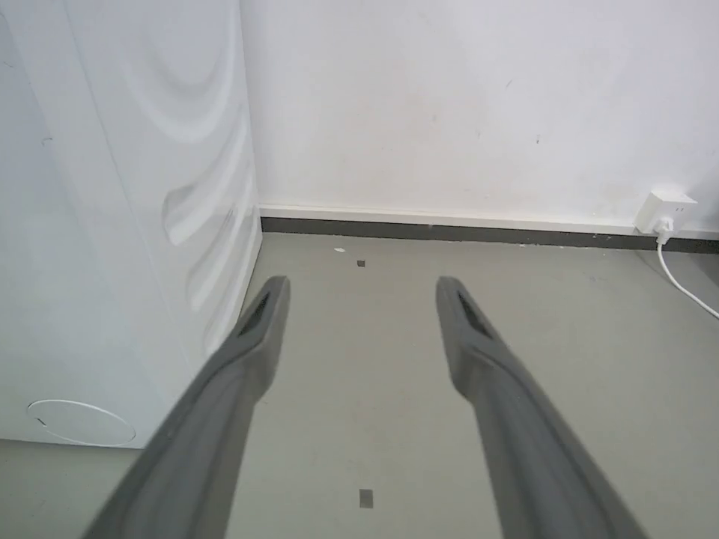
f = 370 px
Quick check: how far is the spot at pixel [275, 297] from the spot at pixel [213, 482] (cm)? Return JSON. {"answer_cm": 4.8}
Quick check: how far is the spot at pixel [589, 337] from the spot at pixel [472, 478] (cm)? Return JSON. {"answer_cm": 36.6}
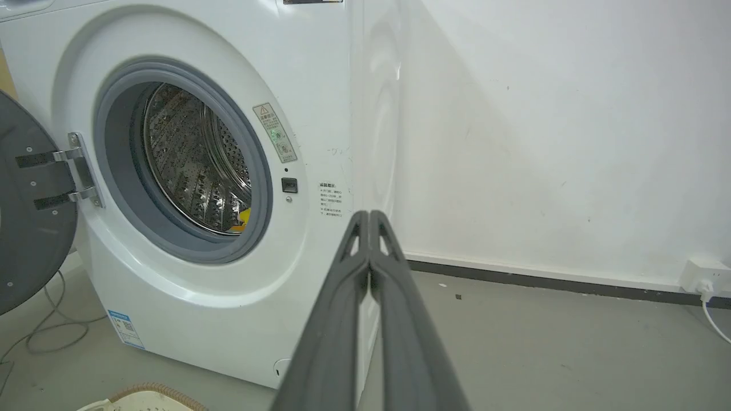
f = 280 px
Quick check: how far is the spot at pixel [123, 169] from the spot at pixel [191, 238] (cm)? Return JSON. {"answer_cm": 17.3}
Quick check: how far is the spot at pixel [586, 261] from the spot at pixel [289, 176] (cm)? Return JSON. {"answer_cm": 91.6}
